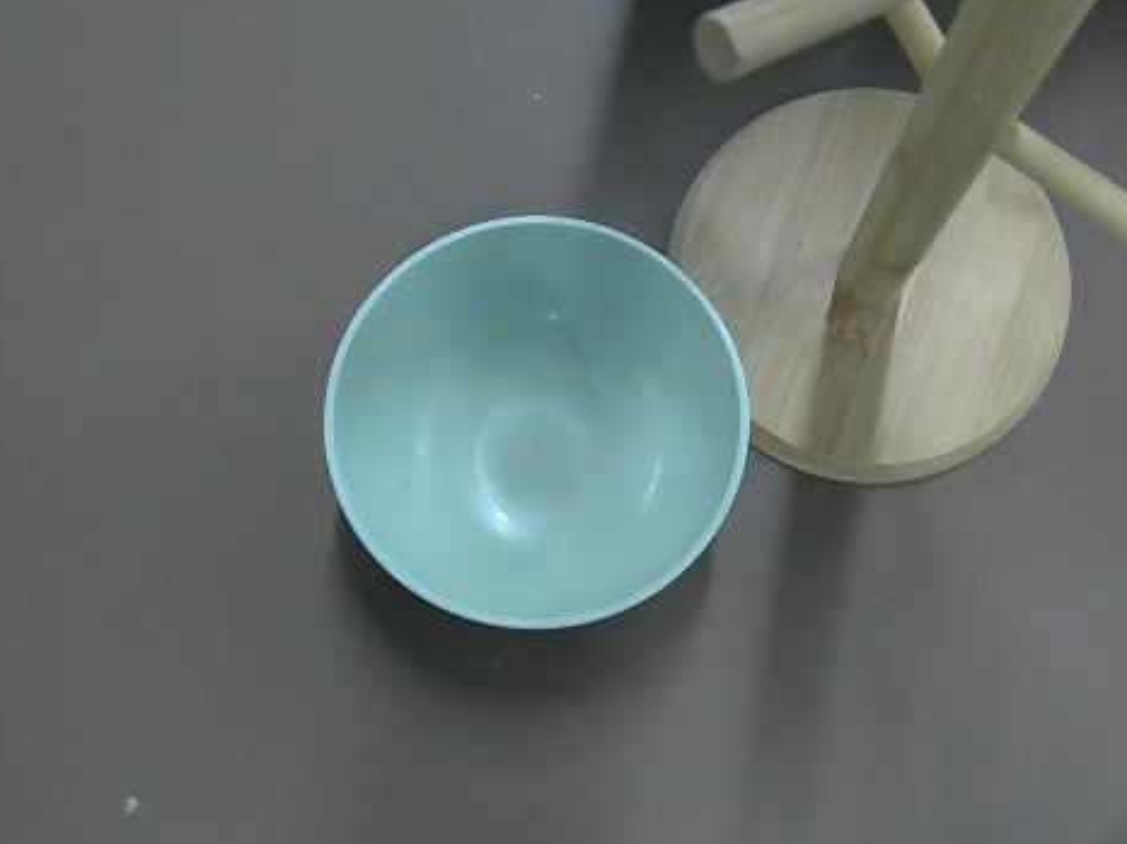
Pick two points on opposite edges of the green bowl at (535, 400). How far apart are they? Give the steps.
Physical size ~ 13.4 cm
Edge pixels: (325, 423), (748, 423)
Size in pixels = 748 - 325 = 423 px
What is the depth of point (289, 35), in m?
0.434
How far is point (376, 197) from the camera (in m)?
0.426
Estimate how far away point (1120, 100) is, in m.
0.441
